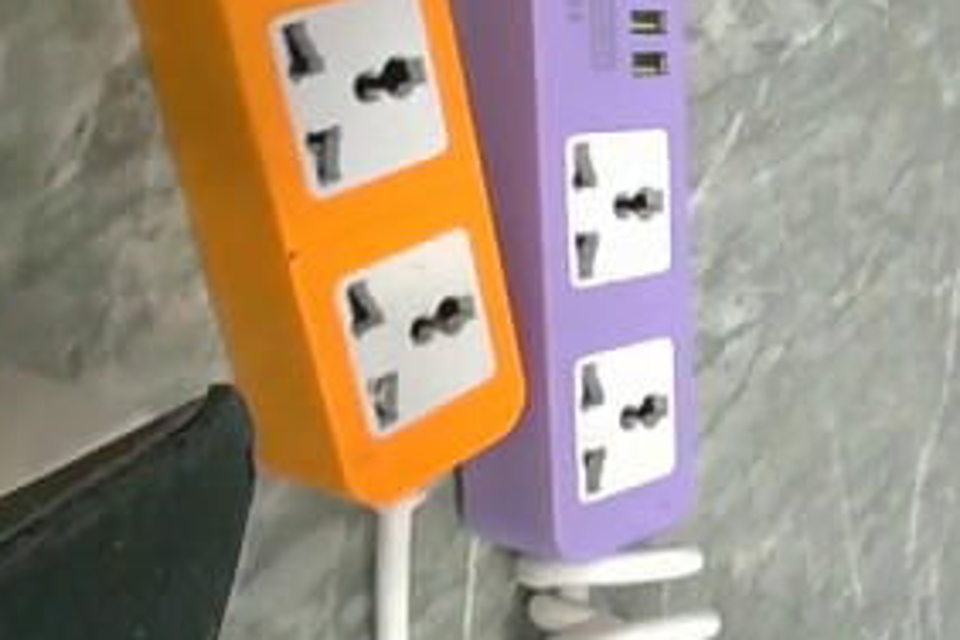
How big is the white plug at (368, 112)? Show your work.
True size ≈ 3.3 cm
Edge pixels: (341, 2), (384, 174)
Size in the image = √((384 − 341)² + (174 − 2)²) = 177 px
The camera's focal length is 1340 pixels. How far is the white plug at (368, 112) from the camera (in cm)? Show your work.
Depth = focal length × true size ÷ size in the image = 1340 × 3.3 ÷ 177 = 25.0 cm
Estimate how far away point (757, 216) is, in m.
0.399
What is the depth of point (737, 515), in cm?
40.8
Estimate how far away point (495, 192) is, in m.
0.291
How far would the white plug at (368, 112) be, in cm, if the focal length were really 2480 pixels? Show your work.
Depth = focal length × true size ÷ size in the image = 2480 × 3.3 ÷ 177 = 46.2 cm
